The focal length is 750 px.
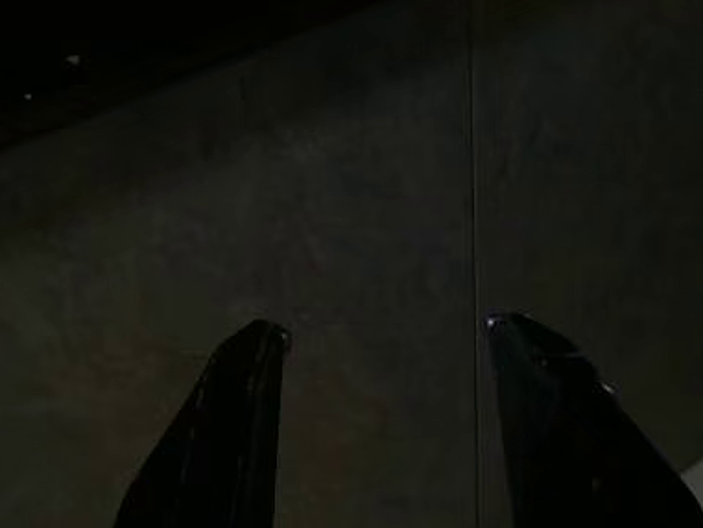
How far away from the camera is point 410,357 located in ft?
1.469

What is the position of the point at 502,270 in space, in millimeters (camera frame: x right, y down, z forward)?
(90, 4, 450)

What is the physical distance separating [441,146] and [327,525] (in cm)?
27.6

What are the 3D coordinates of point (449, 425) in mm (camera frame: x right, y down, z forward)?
(66, 110, 514)

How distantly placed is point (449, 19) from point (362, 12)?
0.047m

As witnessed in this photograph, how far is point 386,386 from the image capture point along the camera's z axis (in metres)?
0.452

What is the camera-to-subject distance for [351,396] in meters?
0.437

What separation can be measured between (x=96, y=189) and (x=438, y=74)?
158mm

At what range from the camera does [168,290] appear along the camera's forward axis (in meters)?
0.323

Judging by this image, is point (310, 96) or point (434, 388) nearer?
point (310, 96)

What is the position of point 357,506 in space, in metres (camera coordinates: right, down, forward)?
(0.003, 0.164, 0.509)

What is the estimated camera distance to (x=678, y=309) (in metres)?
0.603

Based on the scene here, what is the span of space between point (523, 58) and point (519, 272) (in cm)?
14.5

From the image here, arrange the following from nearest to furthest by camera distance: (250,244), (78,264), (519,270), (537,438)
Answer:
(537,438), (78,264), (250,244), (519,270)

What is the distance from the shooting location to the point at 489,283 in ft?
1.472

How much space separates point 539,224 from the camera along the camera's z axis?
0.443 metres

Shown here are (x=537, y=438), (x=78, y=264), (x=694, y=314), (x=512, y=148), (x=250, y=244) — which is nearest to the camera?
(x=537, y=438)

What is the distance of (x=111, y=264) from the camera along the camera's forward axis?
30.0 cm

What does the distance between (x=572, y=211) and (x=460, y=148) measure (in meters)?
0.117

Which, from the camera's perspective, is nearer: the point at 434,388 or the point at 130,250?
the point at 130,250

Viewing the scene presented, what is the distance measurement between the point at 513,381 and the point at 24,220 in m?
0.225

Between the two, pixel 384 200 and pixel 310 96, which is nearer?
pixel 310 96

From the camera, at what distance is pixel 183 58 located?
26.1 cm
